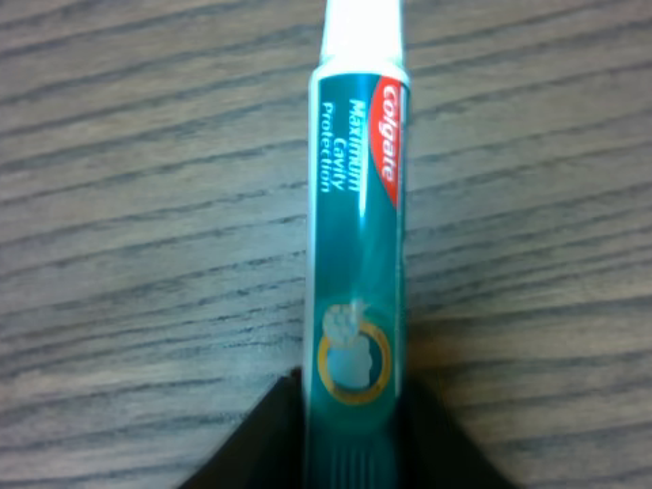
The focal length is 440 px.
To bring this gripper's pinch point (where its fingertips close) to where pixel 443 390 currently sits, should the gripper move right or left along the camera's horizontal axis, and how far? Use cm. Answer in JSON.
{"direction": "right", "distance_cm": 2.3}

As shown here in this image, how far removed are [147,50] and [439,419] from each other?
0.11 m

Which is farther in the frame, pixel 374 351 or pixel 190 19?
pixel 190 19

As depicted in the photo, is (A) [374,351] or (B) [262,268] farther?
(B) [262,268]

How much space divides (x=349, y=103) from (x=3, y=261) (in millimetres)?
91

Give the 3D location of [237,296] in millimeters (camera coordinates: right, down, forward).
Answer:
(-21, 12, 105)

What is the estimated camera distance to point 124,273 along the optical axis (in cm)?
10.7

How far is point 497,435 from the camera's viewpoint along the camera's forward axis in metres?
0.10

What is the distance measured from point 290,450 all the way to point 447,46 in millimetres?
100

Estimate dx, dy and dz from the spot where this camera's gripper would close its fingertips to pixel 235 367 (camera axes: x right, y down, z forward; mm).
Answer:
(-25, -6, 8)

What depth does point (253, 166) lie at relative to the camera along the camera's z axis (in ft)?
0.36

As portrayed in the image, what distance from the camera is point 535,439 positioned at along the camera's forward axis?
0.319 ft

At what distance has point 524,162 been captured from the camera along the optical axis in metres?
0.11

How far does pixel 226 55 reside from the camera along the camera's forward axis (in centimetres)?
11.3

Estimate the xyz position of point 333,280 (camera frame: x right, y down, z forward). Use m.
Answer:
(0.001, 0.006, 0.079)

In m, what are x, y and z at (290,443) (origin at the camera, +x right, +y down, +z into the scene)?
(-0.006, 0.035, 0.078)

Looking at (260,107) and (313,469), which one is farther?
(260,107)

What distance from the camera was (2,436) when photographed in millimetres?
103

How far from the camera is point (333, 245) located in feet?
0.26

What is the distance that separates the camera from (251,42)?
4.45 inches

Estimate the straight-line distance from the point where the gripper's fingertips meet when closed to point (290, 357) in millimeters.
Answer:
17

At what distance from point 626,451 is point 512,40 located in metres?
0.10

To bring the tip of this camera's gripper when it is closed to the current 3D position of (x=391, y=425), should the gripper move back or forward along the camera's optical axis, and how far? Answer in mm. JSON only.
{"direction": "back", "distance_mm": 17}

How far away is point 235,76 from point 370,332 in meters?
0.07

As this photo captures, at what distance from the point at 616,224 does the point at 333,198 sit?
0.07m
